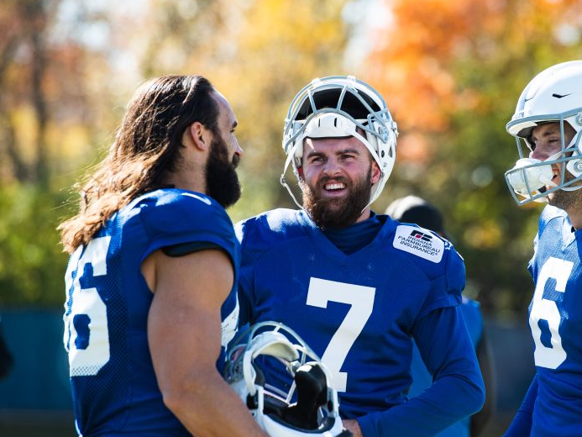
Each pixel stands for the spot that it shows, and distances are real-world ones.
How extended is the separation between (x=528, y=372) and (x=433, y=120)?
1632cm

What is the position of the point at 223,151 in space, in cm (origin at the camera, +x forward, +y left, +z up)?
(615, 18, 18)

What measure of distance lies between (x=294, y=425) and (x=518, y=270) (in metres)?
44.8

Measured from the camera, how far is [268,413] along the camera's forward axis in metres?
5.62

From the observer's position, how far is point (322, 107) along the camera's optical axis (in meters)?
7.31

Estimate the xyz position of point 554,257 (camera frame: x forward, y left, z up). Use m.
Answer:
(6.65, -0.77, -0.11)

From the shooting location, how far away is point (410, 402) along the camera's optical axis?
6770 mm

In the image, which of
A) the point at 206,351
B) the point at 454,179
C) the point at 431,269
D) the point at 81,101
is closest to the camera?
the point at 206,351

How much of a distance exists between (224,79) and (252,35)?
1626mm

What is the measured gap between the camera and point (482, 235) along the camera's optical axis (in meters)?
51.1

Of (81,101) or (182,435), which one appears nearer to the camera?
(182,435)

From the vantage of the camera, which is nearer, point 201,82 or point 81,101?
point 201,82

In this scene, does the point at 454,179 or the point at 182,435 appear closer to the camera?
the point at 182,435

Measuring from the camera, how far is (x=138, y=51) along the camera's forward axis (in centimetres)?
6095

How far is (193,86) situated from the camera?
20.1ft

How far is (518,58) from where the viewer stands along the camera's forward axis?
52534 mm

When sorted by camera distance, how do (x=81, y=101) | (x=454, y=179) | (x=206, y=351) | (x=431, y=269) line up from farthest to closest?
(x=81, y=101) → (x=454, y=179) → (x=431, y=269) → (x=206, y=351)

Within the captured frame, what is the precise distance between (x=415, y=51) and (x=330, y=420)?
4897cm

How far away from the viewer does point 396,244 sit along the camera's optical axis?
7141mm

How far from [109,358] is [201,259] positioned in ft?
1.20

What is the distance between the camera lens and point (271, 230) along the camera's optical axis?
287 inches

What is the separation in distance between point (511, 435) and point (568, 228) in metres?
0.65

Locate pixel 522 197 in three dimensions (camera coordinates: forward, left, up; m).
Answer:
(6.82, -0.69, 0.06)
